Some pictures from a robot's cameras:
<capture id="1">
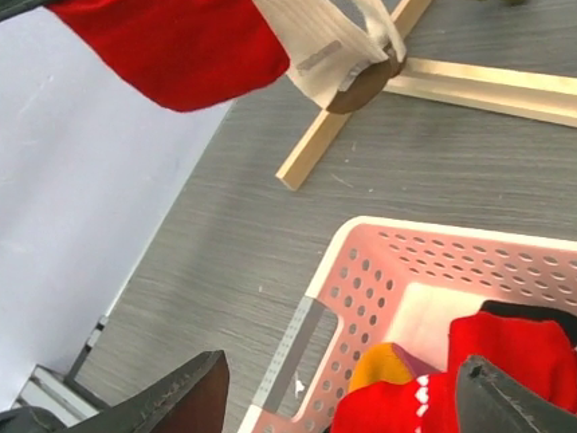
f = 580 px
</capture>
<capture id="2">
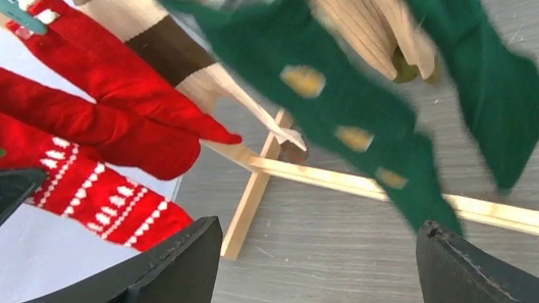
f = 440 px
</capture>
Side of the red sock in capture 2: left.
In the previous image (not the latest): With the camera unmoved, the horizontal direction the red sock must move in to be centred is right.
